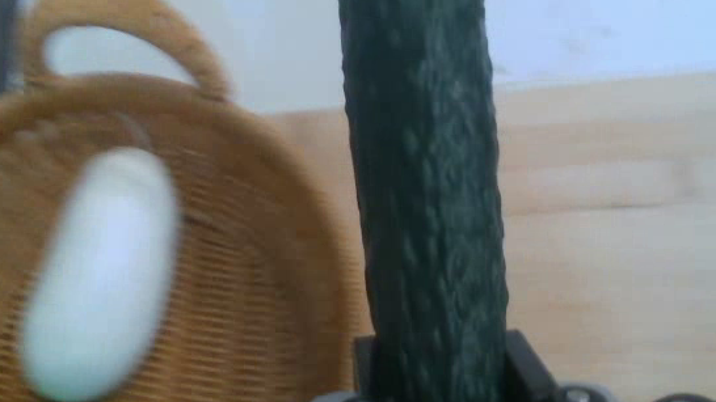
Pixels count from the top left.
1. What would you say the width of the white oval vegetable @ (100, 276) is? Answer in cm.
Somewhere near 6.2 centimeters.
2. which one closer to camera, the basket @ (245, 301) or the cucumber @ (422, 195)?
That's the cucumber.
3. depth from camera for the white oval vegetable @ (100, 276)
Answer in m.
Somewhere near 0.366 meters.
